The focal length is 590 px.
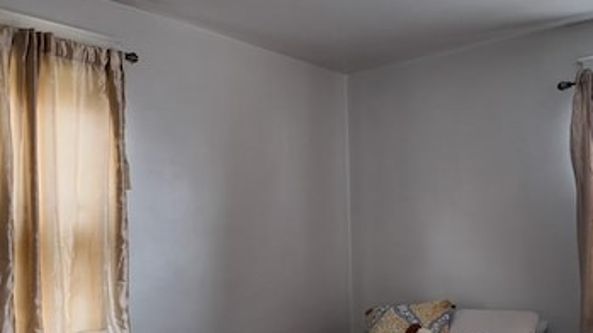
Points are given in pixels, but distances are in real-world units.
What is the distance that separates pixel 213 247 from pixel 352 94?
2118 millimetres

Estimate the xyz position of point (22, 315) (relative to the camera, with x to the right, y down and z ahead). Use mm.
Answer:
(-1427, 776, 2989)

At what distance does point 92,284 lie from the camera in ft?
10.9

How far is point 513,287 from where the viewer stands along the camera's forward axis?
4.39 m

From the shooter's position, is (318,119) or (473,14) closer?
(473,14)

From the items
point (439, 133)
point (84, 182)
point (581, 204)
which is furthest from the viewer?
point (439, 133)

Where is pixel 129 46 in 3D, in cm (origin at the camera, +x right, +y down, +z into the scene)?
(-107, -76, 377)

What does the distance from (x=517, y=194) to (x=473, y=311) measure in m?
0.95

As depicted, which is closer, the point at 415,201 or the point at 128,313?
the point at 128,313

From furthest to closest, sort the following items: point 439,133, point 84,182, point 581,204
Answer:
point 439,133, point 581,204, point 84,182

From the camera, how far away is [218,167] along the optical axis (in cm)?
426

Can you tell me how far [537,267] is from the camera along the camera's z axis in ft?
14.1

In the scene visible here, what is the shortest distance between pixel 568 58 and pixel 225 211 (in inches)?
107

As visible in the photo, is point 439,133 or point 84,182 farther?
point 439,133

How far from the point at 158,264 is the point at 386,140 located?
7.72ft

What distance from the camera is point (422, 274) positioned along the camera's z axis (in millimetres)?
4869

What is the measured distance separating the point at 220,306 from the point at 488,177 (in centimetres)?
228

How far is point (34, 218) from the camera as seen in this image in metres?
3.05

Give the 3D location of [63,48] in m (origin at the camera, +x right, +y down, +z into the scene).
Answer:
(-1.32, -0.67, 3.34)

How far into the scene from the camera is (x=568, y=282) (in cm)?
417

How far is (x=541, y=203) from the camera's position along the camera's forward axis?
4.34m

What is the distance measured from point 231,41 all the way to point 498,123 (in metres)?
2.14

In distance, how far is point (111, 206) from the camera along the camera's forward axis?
11.3 ft
